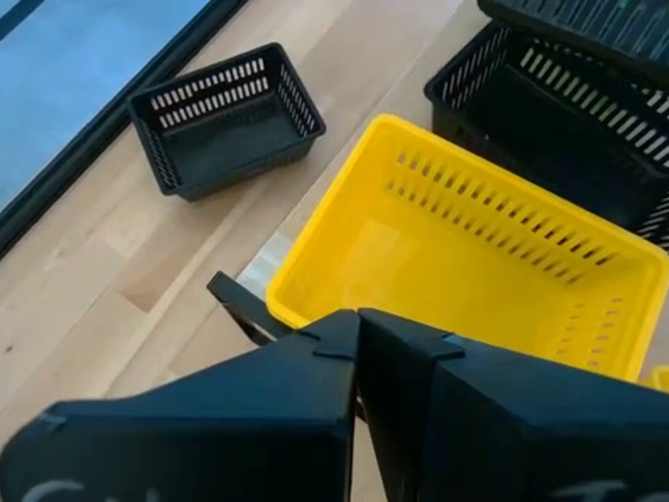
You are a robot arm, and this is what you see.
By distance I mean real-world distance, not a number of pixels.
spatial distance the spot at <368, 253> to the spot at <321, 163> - 22.1 centimeters
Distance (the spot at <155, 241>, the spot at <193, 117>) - 13.6 centimeters
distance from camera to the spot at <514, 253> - 25.7 centimeters
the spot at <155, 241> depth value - 42.1 centimeters
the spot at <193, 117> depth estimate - 45.8 centimeters
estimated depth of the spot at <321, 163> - 45.8 centimeters
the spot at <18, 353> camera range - 37.8 centimeters
